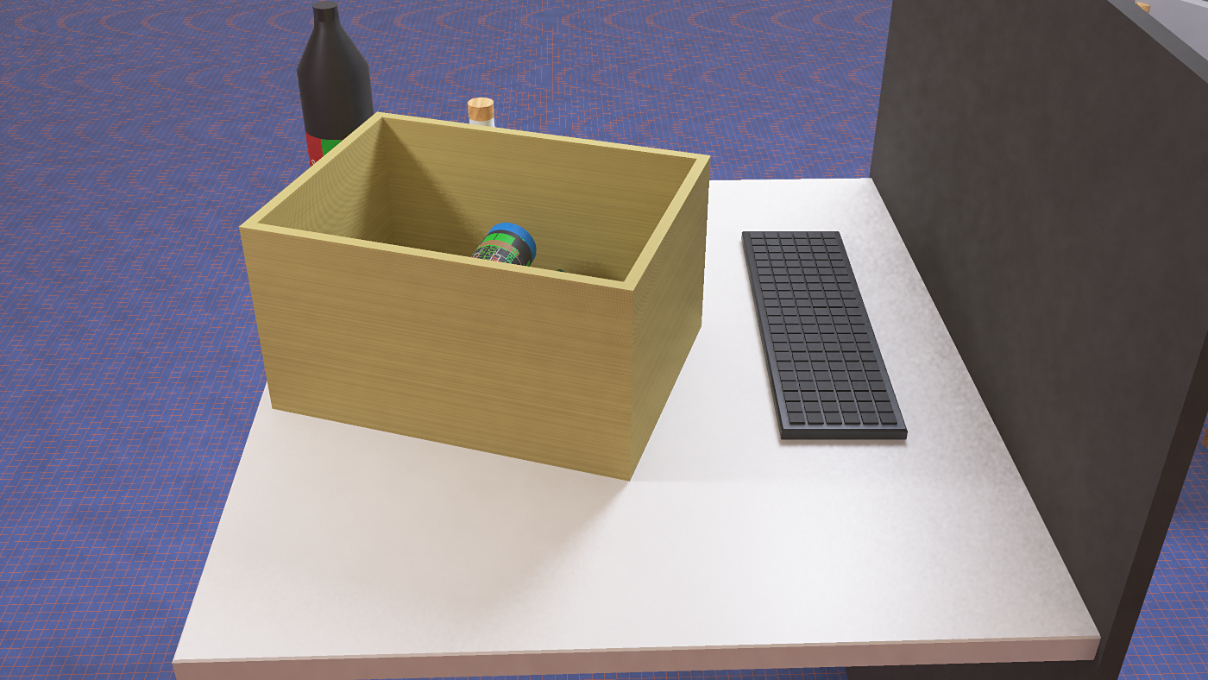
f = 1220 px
the surface at (714, 251) camera distance (cm) = 160
camera range to the keyboard seen at (819, 340) (cm) = 140
sensor-to-surface at (619, 116) distance (cm) = 395
the surface at (91, 639)/the surface at (834, 370) farther from lens = surface at (91, 639)
the surface at (28, 39) distance to camera (cm) = 455
